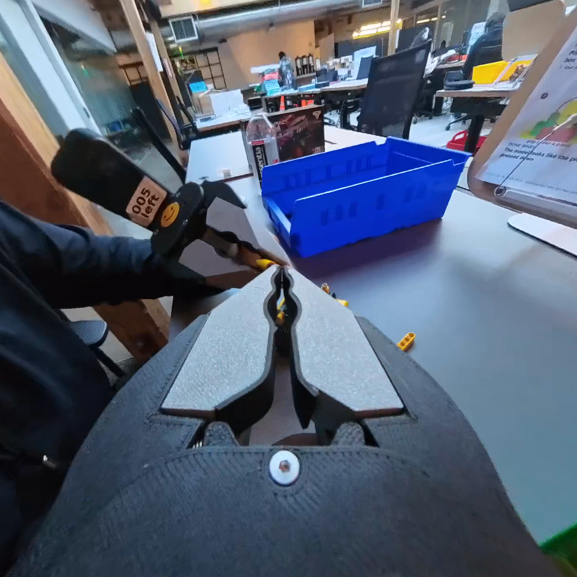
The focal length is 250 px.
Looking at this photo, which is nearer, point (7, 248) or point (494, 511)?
point (494, 511)

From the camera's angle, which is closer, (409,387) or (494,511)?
(494,511)

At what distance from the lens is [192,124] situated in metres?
2.902

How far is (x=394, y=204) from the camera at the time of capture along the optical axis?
0.405 m

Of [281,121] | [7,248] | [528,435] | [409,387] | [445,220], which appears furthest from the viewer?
[281,121]

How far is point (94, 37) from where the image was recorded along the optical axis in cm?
450.3

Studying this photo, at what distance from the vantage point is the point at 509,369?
0.234 metres

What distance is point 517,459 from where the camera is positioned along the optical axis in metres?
0.183

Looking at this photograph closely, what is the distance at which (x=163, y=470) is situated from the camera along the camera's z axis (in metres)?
0.048

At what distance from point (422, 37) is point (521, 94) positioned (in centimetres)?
535.7

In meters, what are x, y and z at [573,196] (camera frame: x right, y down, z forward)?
(0.312, -0.101, 0.289)

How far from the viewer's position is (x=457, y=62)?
13.738 feet

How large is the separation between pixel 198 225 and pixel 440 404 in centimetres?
21.6

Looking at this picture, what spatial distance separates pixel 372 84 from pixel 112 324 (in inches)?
76.76

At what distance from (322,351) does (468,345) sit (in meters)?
0.247

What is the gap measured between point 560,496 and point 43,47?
5.727 meters

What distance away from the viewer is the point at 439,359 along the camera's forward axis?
0.823 ft

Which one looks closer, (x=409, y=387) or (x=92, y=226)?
(x=409, y=387)

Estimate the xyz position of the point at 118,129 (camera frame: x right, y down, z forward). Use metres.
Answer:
(-3.306, -3.084, 4.901)

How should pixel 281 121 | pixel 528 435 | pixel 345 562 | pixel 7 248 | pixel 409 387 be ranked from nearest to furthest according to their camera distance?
pixel 345 562 → pixel 409 387 → pixel 528 435 → pixel 7 248 → pixel 281 121

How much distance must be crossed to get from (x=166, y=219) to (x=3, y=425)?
0.785 feet

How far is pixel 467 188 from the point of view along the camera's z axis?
53.9 centimetres

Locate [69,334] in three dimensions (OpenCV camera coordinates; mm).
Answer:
(-284, 59, 322)
